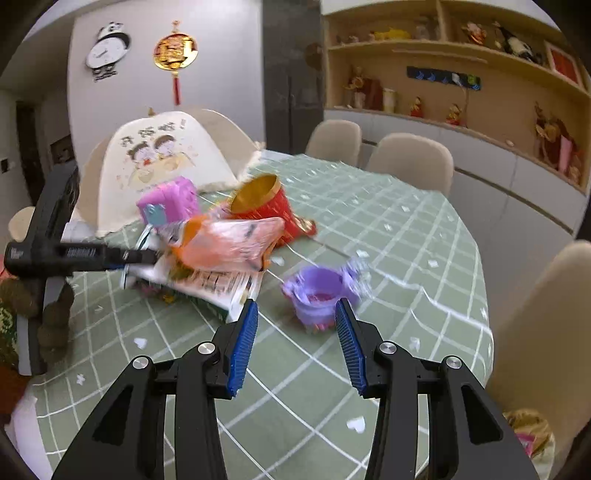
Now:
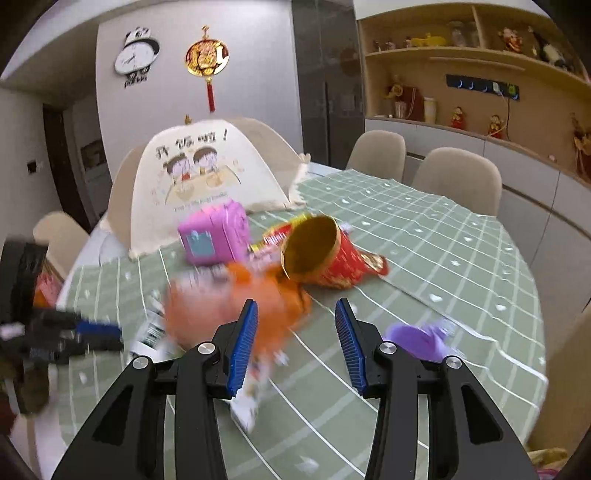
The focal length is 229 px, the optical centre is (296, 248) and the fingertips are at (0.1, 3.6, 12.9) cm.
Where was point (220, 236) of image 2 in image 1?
[171, 207]
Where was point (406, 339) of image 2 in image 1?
[320, 279]
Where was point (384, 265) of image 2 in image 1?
[313, 227]
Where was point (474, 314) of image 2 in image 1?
[402, 267]
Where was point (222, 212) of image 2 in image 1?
[174, 186]
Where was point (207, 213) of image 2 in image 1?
[161, 189]
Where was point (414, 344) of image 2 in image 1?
[329, 284]
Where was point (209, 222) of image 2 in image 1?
[162, 196]
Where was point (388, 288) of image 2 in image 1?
[316, 245]
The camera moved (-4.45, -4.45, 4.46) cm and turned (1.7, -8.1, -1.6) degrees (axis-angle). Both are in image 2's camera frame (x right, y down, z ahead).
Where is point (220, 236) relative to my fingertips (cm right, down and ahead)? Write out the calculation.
In image 1: (171, 207)
Lens distortion: too large to triangulate
Depth ~ 30.0 cm
Right of the camera ~ -10.4 cm
Down from the camera ~ -1.7 cm
From the fingertips = (right, down, depth) - fingertips = (-10.4, -1.7, 30.0) - (0.1, 3.6, 12.9) = (-10.5, -5.3, 17.1) cm
Between the fingers? no
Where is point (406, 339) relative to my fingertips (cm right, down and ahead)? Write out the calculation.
In image 1: (320, 279)
Lens distortion: too large to triangulate
Depth ~ 17.6 cm
Right of the camera ~ 9.9 cm
Down from the camera ~ 8.2 cm
From the fingertips = (right, down, depth) - fingertips = (9.9, 8.2, 17.6) - (0.1, 3.6, 12.9) = (9.8, 4.6, 4.7) cm
Between the fingers? no
